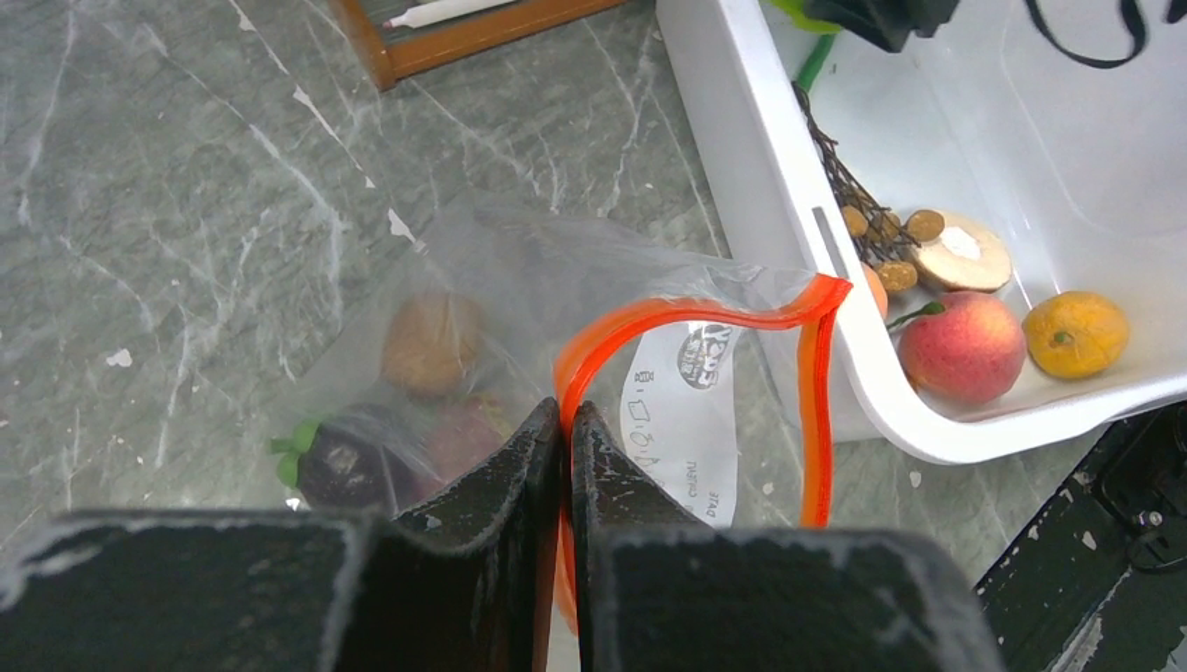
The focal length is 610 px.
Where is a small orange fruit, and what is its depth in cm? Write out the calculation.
Location: (1077, 325)
Endpoints: (1058, 296), (1096, 372)
Span in pixels = sqrt((1096 - 1058)^2 + (372 - 296)^2) = 85 px
True span: about 5.6 cm
Depth = focal length * true span / span in pixels = 610 * 5.6 / 85 = 40.2 cm
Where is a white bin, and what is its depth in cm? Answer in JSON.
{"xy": [991, 132], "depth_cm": 49.7}
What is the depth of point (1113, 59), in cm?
41.5
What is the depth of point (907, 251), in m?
0.41
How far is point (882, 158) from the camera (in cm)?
47.8
